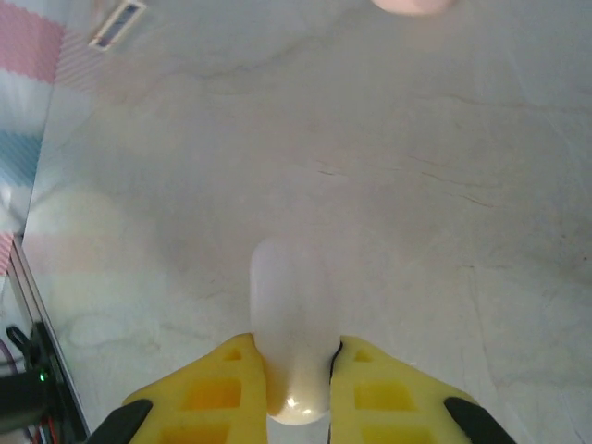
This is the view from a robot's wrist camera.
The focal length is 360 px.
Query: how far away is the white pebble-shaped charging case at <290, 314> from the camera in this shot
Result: 8.0 cm
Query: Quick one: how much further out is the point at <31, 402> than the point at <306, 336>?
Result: 31.5 cm
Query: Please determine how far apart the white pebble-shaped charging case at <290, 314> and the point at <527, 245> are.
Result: 9.4 cm
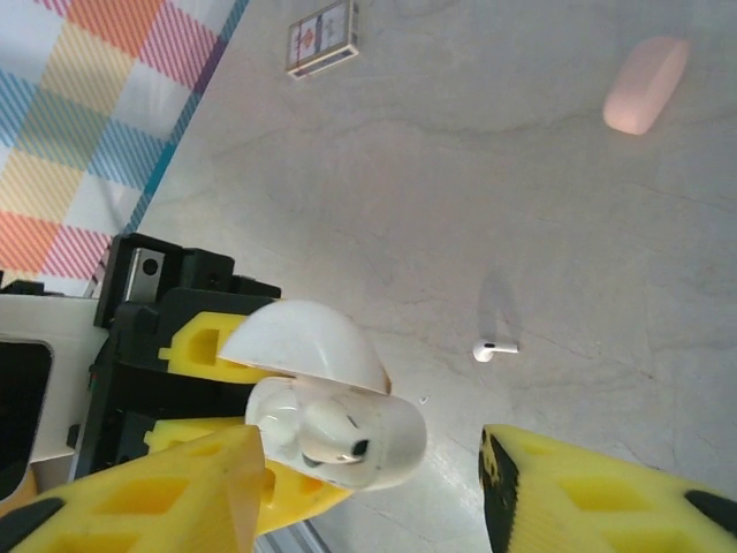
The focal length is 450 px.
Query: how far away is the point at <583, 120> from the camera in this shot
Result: 32.9 cm
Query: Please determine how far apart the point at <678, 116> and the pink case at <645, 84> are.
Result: 4.2 cm
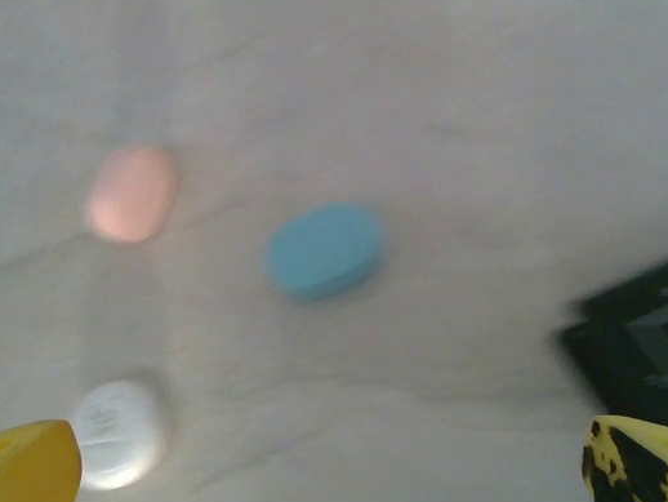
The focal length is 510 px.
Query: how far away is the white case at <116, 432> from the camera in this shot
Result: 24.7 cm
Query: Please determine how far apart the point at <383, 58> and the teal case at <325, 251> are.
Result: 15.8 cm
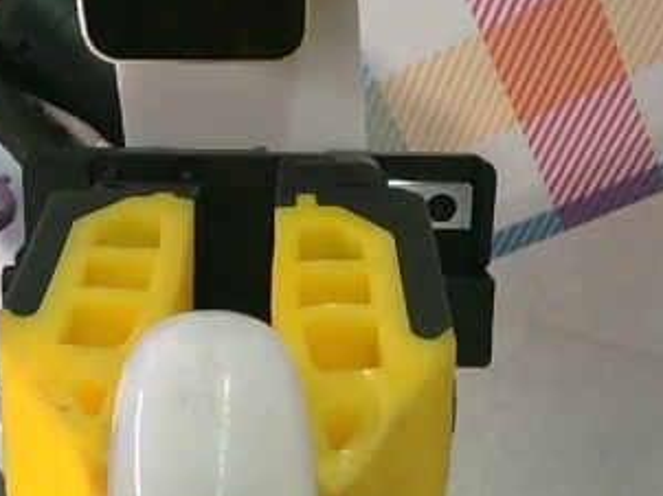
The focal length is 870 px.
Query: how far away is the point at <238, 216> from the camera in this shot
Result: 16.8 cm
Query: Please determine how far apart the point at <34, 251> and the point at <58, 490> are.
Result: 4.4 cm
